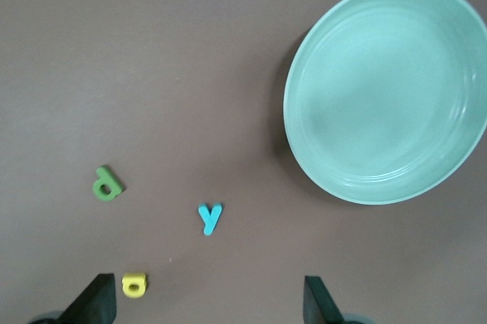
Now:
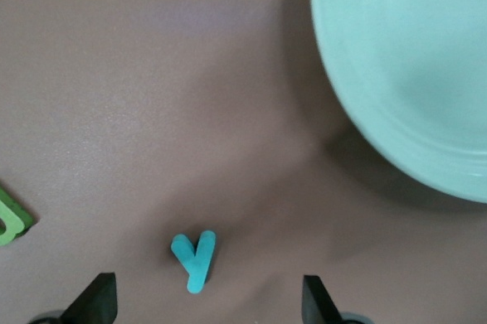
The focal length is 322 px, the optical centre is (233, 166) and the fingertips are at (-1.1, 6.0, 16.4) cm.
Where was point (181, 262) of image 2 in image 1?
[202, 218]
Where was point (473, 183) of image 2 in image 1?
[343, 190]
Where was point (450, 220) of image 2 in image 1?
[338, 207]
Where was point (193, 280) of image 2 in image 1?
[207, 228]
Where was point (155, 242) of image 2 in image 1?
[189, 205]
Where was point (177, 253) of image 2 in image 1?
[200, 213]
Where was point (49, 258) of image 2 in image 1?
[130, 209]
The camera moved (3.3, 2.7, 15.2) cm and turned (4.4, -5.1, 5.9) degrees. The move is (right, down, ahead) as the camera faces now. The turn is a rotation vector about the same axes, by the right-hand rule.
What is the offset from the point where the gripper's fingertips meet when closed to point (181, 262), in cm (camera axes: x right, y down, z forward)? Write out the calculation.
Match in image 1: (202, 218)
Lens distortion: small
With the camera's turn undone = (202, 218) rotated by (-4.4, 5.1, -5.9) degrees = (237, 245)
Shift in x = 237 - 181 = 56 px
Pixels from centre = 237 - 233 = 4 px
Depth = (focal length · move right - pixels from centre · move ahead) / shift = (322 · 3.3 - 4 · 15.2) / 56 = (1062.6 - 60.8) / 56 = 1001.8 / 56 = 17.9 cm
Right of the camera = (x - centre x) · depth / focal length = (181 - 233) · 17.9 / 322 = -2.9 cm
Down from the camera = (y - centre y) · depth / focal length = (262 - 166) · 17.9 / 322 = 5.3 cm
From the fingertips = (right, down, depth) - fingertips = (-2.9, 5.3, 17.9) - (-1.1, 6.0, 16.4) = (-1.8, -0.7, 1.5) cm
Between the fingers? no
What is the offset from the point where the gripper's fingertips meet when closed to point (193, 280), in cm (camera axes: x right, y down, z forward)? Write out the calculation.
Match in image 1: (207, 228)
Lens distortion: small
With the camera's turn undone = (207, 228) rotated by (-4.4, 5.1, -5.9) degrees = (243, 255)
Shift in x = 243 - 193 = 50 px
Pixels from centre = 243 - 233 = 10 px
Depth = (focal length · move right - pixels from centre · move ahead) / shift = (322 · 3.3 - 10 · 15.2) / 50 = (1062.6 - 152) / 50 = 910.6 / 50 = 18.2 cm
Right of the camera = (x - centre x) · depth / focal length = (193 - 233) · 18.2 / 322 = -2.3 cm
Down from the camera = (y - centre y) · depth / focal length = (280 - 166) · 18.2 / 322 = 6.4 cm
From the fingertips = (right, down, depth) - fingertips = (-2.3, 6.4, 18.2) - (-1.1, 6.0, 16.4) = (-1.2, 0.4, 1.8) cm
Between the fingers? no
